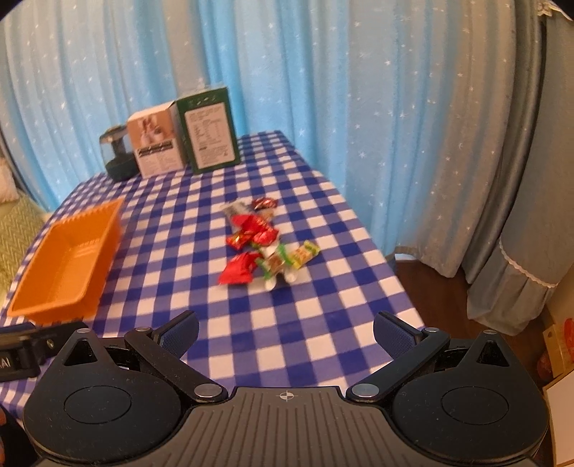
1. Determine the distance from the surface at <436, 259> to the surface at <466, 215>.
0.325 metres
2. Quick one: the surface at <467, 217> nearer the lens than the surface at <261, 67>? (yes/no)
no
3. Which one is closer to the lens, the surface at <361, 352> or the surface at <466, 215>, in this image?
the surface at <361, 352>
4. Guess how far the surface at <112, 363> is from the lens.
0.060 metres
